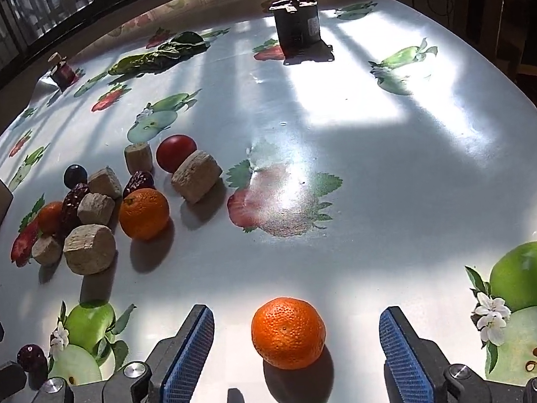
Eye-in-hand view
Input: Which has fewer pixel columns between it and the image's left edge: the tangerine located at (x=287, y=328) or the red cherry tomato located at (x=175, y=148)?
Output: The red cherry tomato
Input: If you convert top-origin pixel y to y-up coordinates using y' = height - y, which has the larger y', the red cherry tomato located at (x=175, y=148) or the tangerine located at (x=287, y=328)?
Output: The red cherry tomato
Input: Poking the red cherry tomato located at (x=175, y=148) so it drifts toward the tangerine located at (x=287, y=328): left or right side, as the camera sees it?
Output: Left
